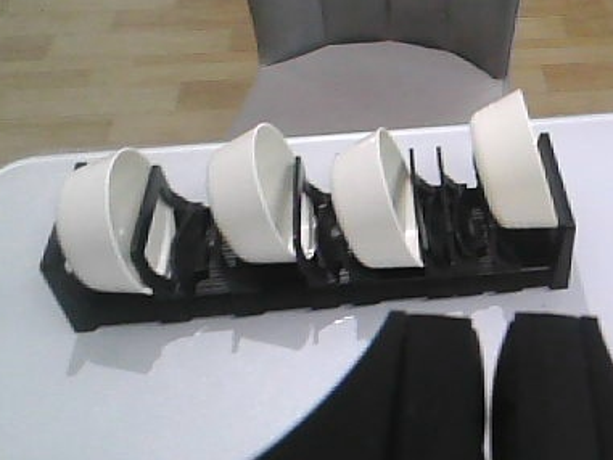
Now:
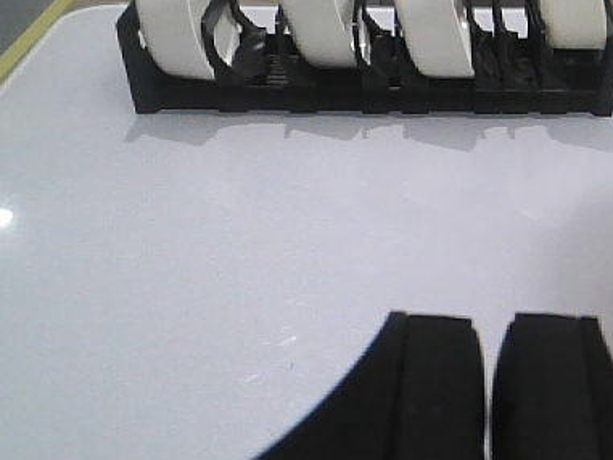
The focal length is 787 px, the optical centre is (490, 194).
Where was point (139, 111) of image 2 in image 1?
[77, 330]
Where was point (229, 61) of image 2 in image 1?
[164, 267]
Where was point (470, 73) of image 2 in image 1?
[417, 262]
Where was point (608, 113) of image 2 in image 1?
[565, 285]
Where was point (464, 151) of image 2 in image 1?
hidden
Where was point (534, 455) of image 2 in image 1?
on the gripper
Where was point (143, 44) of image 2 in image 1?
[70, 270]
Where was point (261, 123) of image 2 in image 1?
[206, 332]
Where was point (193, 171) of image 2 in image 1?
[139, 415]
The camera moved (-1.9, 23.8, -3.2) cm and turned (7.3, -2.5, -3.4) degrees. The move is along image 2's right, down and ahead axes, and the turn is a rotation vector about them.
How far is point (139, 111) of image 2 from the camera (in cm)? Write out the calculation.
In image 1: (77, 330)
Lens distortion: small
Without the rotation = (77, 330) rotated by (-7.3, 2.5, 3.4) degrees = (99, 408)
Disparity in y = 408 - 111 = 297 px
Pixels from centre = 408 - 194 = 214 px
Depth = (focal length × move down - pixels from centre × move ahead) / disparity = (787 × 23.8 - 214 × (-3.2)) / 297 = (18730.6 - (-684.8)) / 297 = 19415.4 / 297 = 65.4 cm
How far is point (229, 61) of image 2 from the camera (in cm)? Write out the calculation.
In image 1: (164, 267)
Lens distortion: small
Without the rotation = (164, 267) rotated by (-7.3, 2.5, 3.4) degrees = (191, 349)
Disparity in y = 349 - 61 = 288 px
Pixels from centre = 349 - 194 = 155 px
Depth = (focal length × move down - pixels from centre × move ahead) / disparity = (787 × 23.8 - 155 × (-3.2)) / 288 = (18730.6 - (-496)) / 288 = 19226.6 / 288 = 66.8 cm
